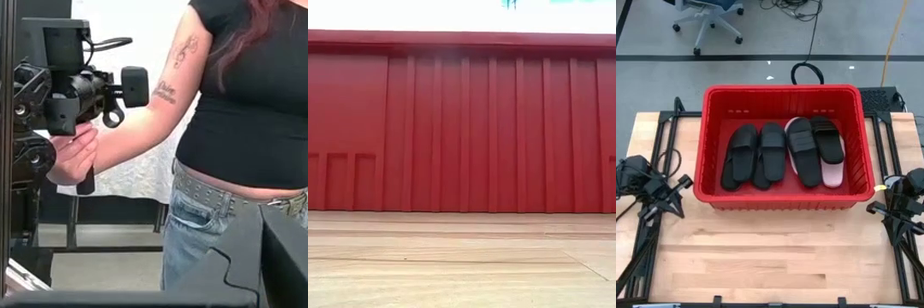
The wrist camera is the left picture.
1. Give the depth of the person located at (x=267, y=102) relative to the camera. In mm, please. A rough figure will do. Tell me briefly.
621 mm from the camera.
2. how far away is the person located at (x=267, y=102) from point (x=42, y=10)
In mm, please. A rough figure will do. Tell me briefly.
Somewhere around 1796 mm.
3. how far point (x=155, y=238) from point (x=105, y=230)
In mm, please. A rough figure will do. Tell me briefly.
Roughly 346 mm.
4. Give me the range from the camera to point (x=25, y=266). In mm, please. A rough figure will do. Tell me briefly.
Looks like 455 mm.
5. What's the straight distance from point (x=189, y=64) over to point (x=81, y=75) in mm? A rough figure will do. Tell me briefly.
Just about 202 mm.
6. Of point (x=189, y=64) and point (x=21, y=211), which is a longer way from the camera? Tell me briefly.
Probably point (x=189, y=64).
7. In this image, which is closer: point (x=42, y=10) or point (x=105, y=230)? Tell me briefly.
Point (x=42, y=10), I think.
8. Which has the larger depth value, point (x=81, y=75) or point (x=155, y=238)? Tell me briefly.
That's point (x=155, y=238).
